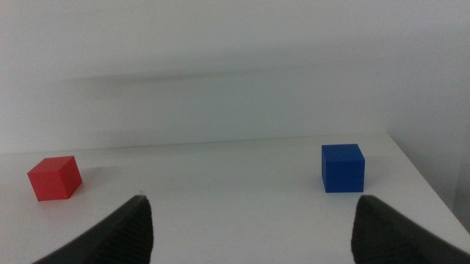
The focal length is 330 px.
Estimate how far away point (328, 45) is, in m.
0.582
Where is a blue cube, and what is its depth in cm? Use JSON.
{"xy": [343, 161], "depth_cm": 44.1}
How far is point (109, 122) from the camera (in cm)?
68.2
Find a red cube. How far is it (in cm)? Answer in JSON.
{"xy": [54, 176], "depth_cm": 50.3}
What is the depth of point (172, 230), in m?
0.421
